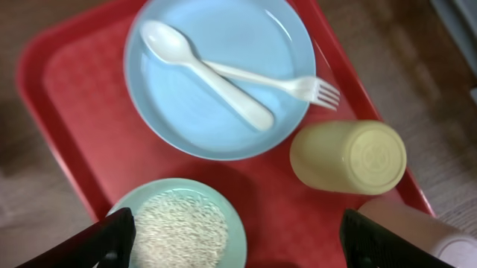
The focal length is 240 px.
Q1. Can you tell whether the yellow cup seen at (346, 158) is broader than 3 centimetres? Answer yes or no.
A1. yes

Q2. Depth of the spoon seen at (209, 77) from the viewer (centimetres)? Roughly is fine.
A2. 24 centimetres

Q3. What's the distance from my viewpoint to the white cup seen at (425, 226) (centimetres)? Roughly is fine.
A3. 20 centimetres

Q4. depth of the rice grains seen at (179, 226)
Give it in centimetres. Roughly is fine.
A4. 23 centimetres

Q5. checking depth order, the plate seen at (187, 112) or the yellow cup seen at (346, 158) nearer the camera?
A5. the yellow cup

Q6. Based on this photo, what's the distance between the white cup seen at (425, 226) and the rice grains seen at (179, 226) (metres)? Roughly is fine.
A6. 0.21 metres

